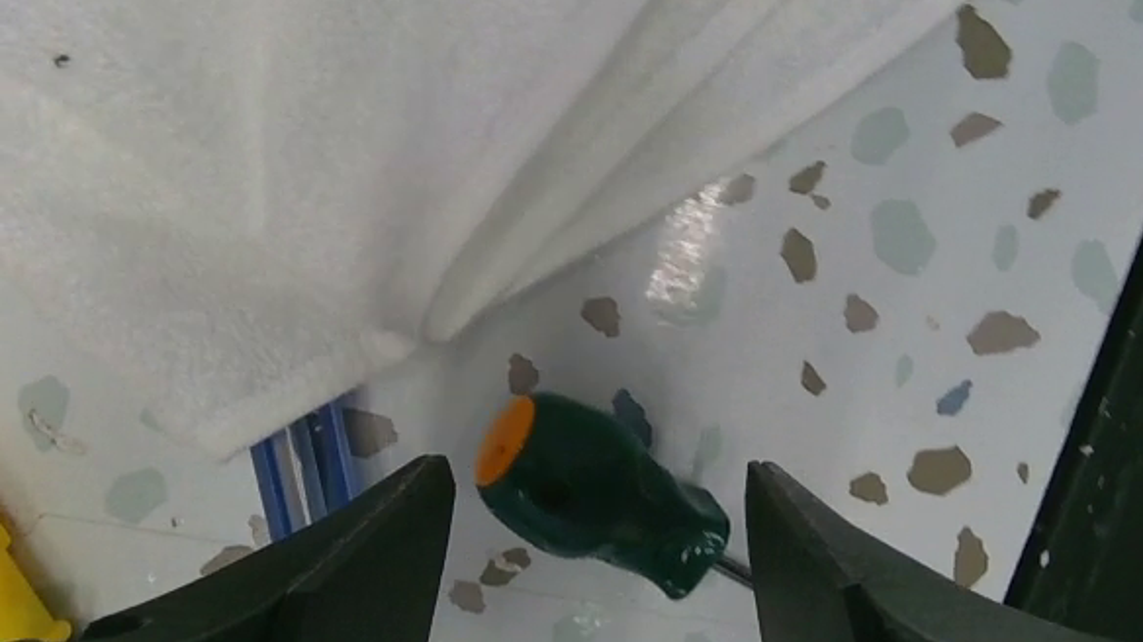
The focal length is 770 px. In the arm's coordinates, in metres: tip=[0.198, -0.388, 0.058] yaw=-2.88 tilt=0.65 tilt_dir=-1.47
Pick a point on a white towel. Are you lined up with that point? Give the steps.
White towel: at (320, 110)
Spot straight below the gripper: (591, 449)
Gap right in the image ~ -0.051 m
Gap up in the image ~ 0.068 m
Image right, in the arm's axes = (cos(yaw), sin(yaw)) = (cos(-2.88), sin(-2.88)) = (-0.966, -0.259)
Image up, in the arm's axes = (-sin(yaw), cos(yaw)) = (0.259, -0.966)
Move = gap right * image right + gap up * image up = -0.051 * (-0.966, -0.259) + 0.068 * (0.259, -0.966) = (0.067, -0.052) m
Goal = tip + move = (0.198, -0.388) + (0.067, -0.052) = (0.265, -0.440) m
Distance to move = sqrt(0.067**2 + (-0.052)**2) = 0.085 m
Lined up (within 0.02 m)? 0.085 >= 0.02, so no
